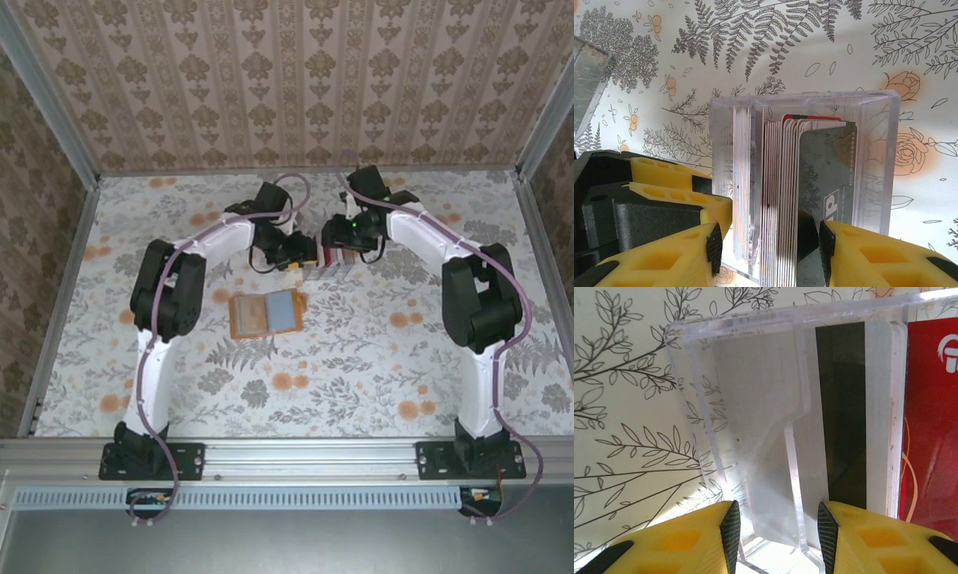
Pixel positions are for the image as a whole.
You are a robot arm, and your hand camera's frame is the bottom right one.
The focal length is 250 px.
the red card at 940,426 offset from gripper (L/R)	Right by 2.0 in.
